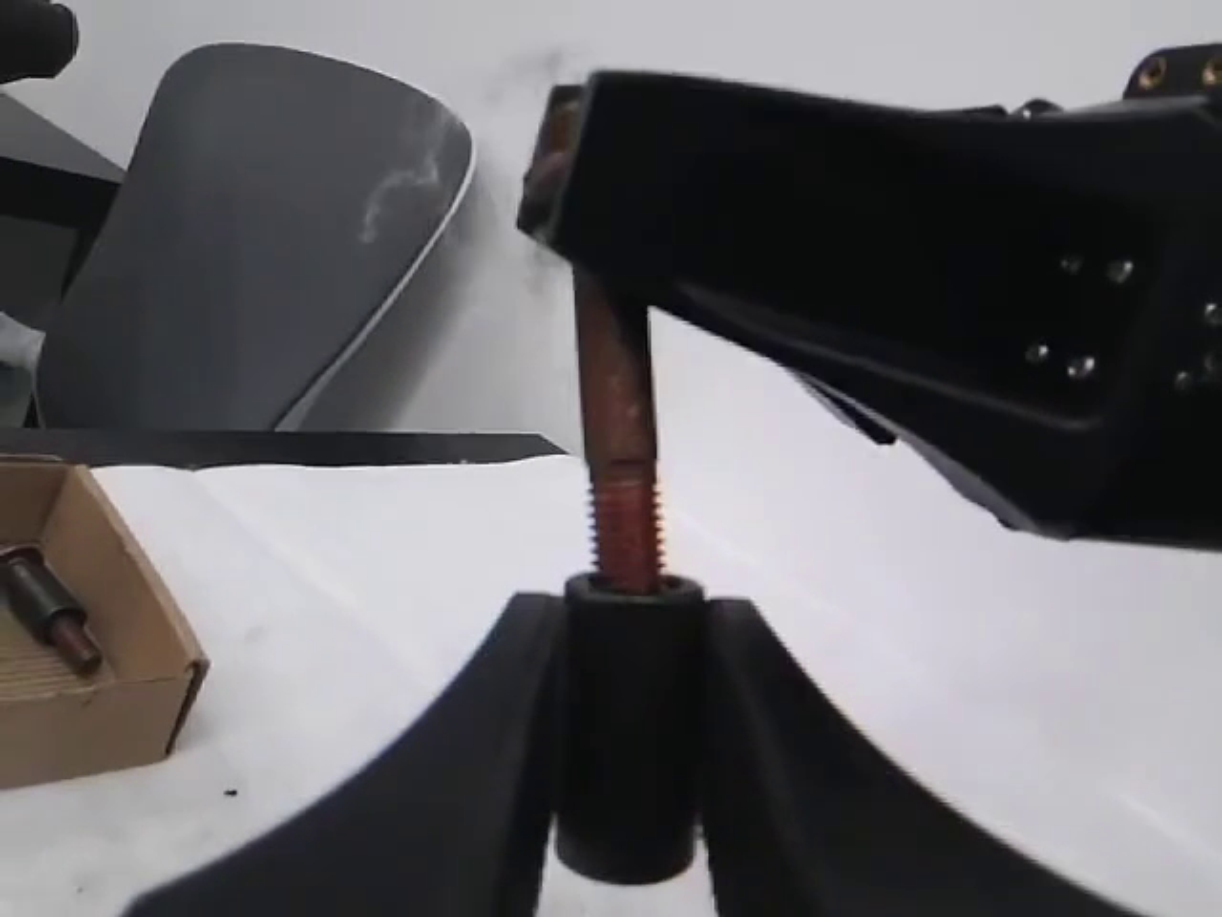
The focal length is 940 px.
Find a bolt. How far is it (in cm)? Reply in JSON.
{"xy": [617, 428], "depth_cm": 11.1}
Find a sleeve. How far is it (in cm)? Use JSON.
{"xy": [632, 736], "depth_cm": 10.7}
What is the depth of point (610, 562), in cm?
11.3
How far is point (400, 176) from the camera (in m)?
0.888
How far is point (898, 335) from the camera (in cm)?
10.5
